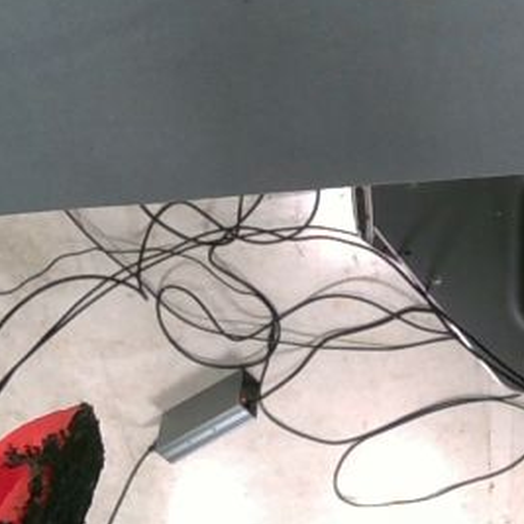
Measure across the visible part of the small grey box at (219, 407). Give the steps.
True size ~ 22.0 cm
Opposite edges: (155, 443), (258, 386)
Size in pixels = sqrt((258 - 155)**2 + (443 - 386)**2) = 118 px
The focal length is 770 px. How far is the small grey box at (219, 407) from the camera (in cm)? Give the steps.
Distance = focal length * true size / size in pixels = 770 * 22.0 / 118 = 143.6 cm
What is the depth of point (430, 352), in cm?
140.7
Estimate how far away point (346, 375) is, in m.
1.430
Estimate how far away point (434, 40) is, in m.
0.232
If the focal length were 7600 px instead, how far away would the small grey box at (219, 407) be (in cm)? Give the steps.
Distance = focal length * true size / size in pixels = 7600 * 22.0 / 118 = 1416.9 cm
